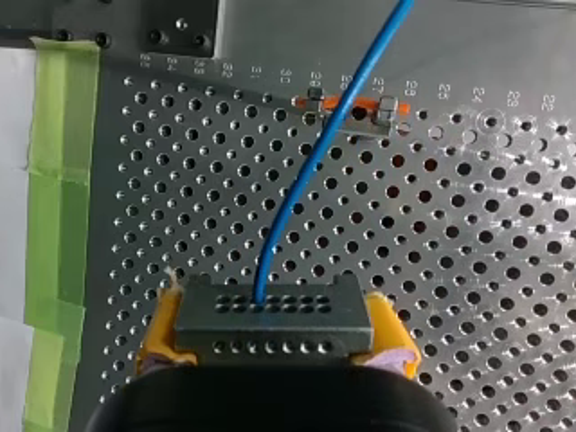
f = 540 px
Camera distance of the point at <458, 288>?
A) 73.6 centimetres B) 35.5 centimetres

B

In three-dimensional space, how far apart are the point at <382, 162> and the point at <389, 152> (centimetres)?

0.8 centimetres

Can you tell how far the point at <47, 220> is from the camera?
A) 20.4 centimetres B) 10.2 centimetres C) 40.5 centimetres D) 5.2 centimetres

C

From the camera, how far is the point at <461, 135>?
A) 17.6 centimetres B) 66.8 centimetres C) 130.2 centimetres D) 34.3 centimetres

D

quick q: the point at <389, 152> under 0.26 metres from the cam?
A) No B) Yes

A

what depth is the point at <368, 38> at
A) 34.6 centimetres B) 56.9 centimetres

A

